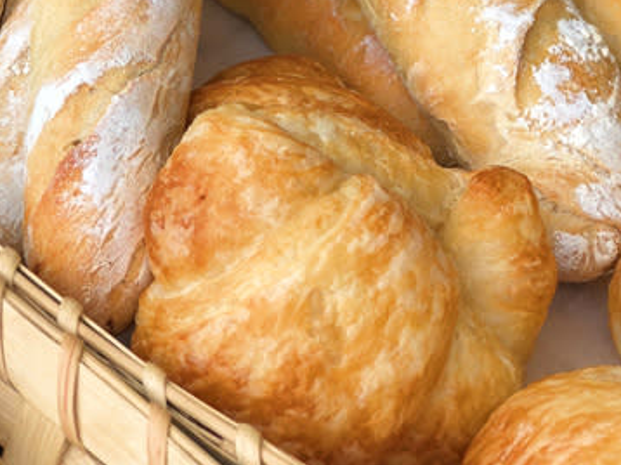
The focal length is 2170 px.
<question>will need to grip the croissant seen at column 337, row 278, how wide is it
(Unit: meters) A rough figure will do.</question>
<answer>0.12 m</answer>
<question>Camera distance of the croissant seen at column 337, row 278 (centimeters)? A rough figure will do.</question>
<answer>61 cm</answer>
